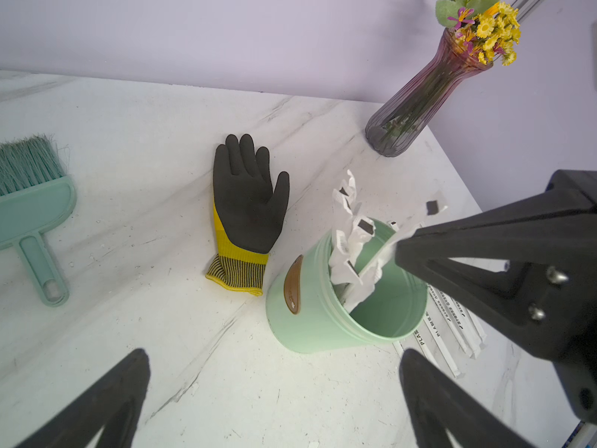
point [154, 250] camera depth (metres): 0.30
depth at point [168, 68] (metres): 0.42
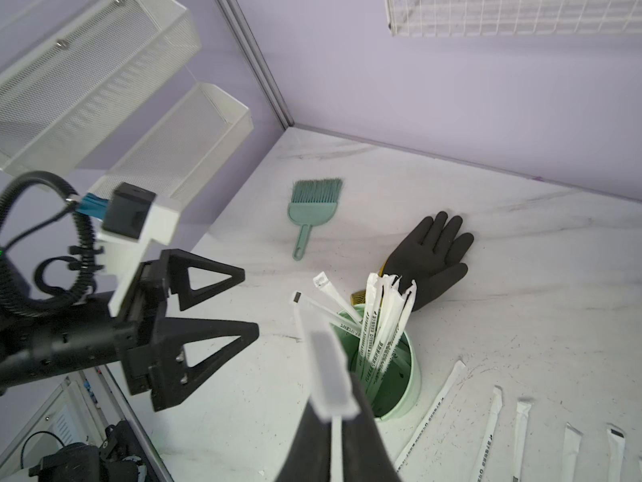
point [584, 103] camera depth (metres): 0.36
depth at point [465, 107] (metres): 0.46
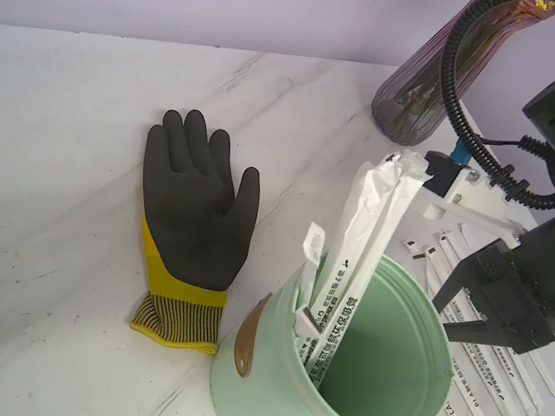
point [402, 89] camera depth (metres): 0.55
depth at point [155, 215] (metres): 0.33
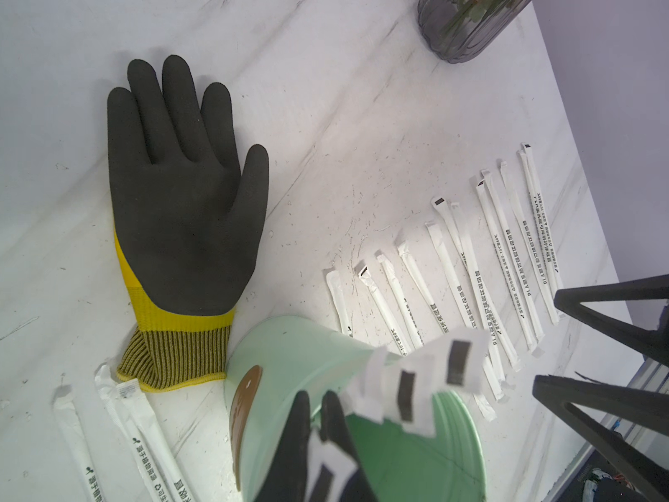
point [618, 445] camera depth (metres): 0.16
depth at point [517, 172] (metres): 0.42
